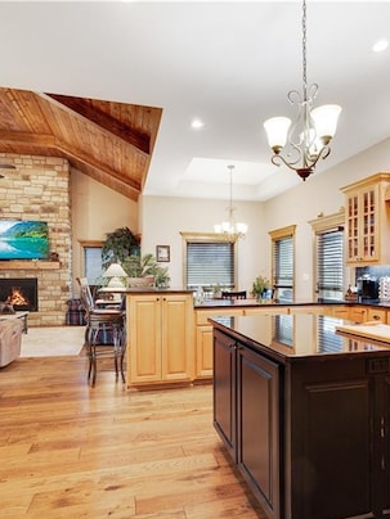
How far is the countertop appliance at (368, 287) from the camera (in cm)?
455.1
